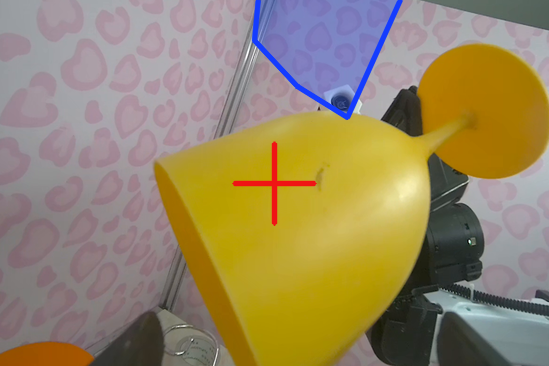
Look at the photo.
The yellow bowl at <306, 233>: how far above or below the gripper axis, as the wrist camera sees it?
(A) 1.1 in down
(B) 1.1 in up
B
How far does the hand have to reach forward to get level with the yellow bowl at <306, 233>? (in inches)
0.4 in
